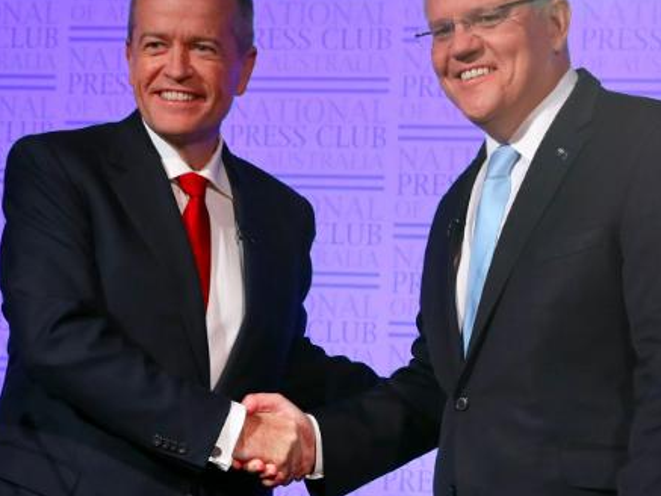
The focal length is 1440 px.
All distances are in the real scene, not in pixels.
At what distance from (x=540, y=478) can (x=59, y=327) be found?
91 cm

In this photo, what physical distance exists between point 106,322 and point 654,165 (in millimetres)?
1022

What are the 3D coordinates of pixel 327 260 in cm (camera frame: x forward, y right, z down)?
(385, -1, 3)

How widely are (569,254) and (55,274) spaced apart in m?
0.95

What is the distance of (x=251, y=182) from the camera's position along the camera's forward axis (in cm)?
294

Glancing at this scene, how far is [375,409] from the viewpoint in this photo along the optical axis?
3013mm

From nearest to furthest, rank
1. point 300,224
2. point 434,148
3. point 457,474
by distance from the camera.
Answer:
point 457,474 < point 300,224 < point 434,148

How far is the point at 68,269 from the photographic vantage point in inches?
104

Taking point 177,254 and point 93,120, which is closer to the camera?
point 177,254

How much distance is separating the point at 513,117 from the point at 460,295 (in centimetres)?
33

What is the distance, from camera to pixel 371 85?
3858mm

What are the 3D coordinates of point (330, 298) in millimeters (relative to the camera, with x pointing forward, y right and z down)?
(3847, 0, 135)

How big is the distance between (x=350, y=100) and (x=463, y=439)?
1651 millimetres

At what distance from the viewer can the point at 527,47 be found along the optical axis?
2.52 meters

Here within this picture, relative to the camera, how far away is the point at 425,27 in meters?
3.83

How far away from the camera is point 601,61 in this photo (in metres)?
3.73

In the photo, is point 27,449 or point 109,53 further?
point 109,53

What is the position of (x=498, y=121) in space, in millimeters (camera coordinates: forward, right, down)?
(2557, 299, -225)

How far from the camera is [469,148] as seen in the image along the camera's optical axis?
12.4 feet

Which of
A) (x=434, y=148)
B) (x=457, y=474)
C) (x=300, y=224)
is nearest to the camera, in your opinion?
(x=457, y=474)

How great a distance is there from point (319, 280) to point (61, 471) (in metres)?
1.37

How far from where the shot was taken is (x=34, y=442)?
2.64 m

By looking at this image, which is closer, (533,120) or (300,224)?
(533,120)
